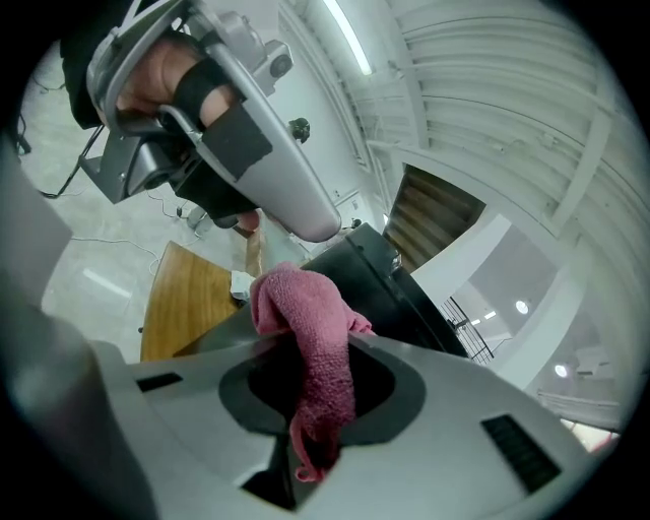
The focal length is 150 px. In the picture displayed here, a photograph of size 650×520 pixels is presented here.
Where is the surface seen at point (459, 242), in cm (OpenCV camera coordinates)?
(120.2, -11.9, 109.0)

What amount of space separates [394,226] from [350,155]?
183.1cm

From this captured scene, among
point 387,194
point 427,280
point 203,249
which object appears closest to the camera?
point 427,280

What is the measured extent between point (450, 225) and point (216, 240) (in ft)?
10.121

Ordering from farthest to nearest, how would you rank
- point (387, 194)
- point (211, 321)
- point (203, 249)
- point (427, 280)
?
point (387, 194)
point (203, 249)
point (427, 280)
point (211, 321)

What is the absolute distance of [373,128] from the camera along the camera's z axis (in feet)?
7.406

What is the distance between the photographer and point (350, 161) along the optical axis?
310.4 centimetres

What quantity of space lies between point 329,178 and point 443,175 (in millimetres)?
2362

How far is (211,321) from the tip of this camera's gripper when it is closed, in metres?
0.477

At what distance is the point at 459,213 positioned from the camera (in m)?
1.573

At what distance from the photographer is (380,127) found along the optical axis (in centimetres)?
207.4

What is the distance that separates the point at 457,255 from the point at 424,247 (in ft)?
3.798

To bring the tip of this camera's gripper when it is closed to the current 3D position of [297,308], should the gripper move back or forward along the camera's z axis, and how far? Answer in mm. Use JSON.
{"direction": "back", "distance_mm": 20}

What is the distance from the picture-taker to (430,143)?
1.530 m

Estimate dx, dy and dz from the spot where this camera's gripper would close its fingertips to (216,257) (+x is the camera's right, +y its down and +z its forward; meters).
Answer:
(-1.204, -0.032, 1.428)

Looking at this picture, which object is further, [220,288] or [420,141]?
[420,141]

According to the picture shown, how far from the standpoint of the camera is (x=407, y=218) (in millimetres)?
2423

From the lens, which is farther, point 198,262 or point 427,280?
point 427,280

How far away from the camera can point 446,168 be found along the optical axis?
52.28 inches

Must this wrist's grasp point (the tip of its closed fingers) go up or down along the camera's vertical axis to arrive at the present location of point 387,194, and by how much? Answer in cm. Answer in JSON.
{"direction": "up", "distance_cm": 139.7}

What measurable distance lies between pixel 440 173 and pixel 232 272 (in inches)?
89.65

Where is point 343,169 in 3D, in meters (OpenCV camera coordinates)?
(0.456, -1.961, 3.184)

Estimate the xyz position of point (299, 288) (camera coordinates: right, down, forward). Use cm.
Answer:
(-1.5, 2.1, 9.3)

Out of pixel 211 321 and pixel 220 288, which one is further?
pixel 220 288

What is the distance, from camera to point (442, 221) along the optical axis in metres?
1.856

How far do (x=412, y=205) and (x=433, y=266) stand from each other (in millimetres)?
1600

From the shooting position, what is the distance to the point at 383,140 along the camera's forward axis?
89.01 inches
